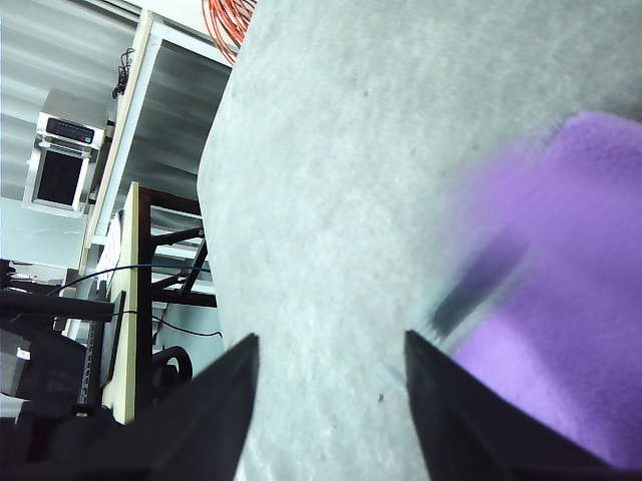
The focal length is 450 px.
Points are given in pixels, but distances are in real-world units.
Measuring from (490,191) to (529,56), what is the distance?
5.3 centimetres

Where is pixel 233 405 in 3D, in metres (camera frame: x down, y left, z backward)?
(0.036, 0.021, -0.098)

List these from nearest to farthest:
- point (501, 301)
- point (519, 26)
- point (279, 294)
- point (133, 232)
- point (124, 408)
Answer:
1. point (501, 301)
2. point (519, 26)
3. point (279, 294)
4. point (124, 408)
5. point (133, 232)

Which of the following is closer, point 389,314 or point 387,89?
point 389,314

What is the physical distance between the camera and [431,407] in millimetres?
98

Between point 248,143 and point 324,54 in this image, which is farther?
point 248,143

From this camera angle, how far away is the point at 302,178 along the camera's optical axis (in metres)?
0.324

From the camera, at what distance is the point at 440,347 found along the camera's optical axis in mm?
180

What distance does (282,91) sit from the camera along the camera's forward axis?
39.0 centimetres

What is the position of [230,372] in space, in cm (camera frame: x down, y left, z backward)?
(2.9, 2.2, -10.0)

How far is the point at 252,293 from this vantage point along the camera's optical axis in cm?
36.2

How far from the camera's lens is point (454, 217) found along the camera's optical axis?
19.1cm

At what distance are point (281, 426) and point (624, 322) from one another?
21.5 cm

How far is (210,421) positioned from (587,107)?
147 mm

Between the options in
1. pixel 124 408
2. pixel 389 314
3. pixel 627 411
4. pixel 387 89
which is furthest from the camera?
pixel 124 408

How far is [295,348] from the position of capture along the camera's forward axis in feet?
0.937

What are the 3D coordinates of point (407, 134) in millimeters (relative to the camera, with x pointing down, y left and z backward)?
(-53, -39, -229)

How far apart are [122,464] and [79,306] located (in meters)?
0.981

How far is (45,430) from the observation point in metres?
0.312

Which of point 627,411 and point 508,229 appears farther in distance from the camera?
point 508,229

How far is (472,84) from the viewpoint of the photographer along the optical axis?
0.647 feet

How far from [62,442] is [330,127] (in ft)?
0.927

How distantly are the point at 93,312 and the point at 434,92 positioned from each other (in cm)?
91.0
